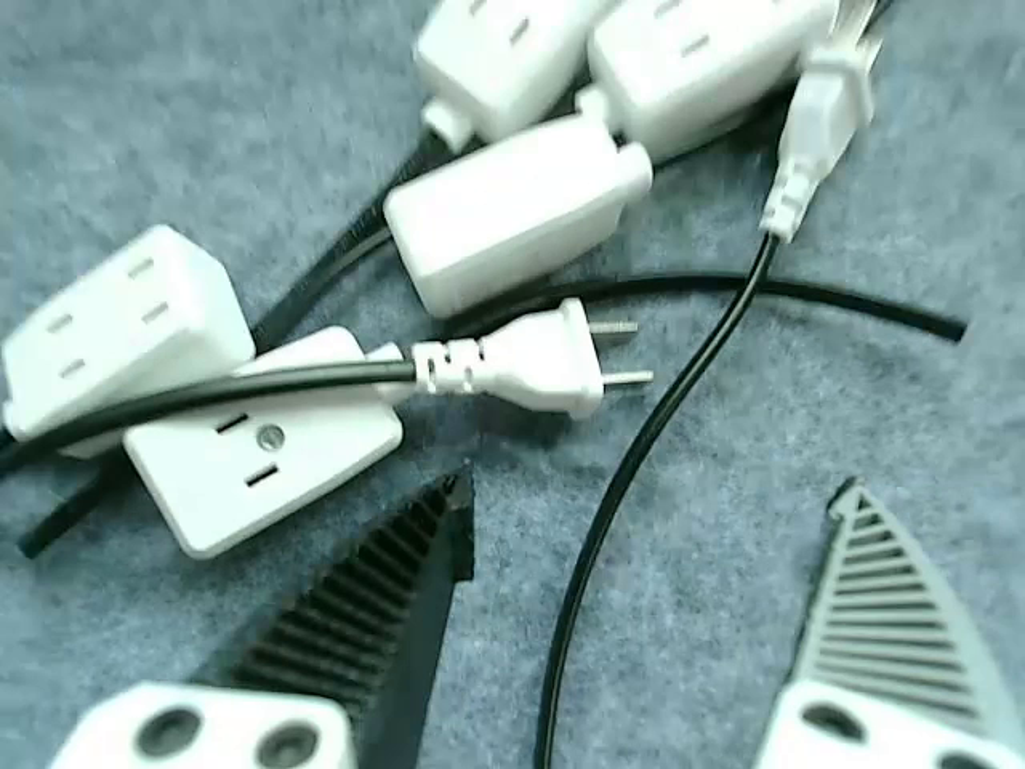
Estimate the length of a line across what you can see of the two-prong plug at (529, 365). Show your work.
Real size ≈ 1.9 cm
Opposite edges: (517, 321), (543, 410)
Size in pixels = √((543 - 517)² + (410 - 321)²) = 93 px
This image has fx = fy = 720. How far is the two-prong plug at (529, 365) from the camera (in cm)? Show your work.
Depth = focal length · real size / size in pixels = 720 · 1.9 / 93 = 14.7 cm
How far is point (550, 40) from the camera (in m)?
0.156
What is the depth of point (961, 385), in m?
0.150
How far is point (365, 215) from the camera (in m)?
0.160
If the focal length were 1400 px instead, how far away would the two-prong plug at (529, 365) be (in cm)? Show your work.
Depth = focal length · real size / size in pixels = 1400 · 1.9 / 93 = 28.6 cm
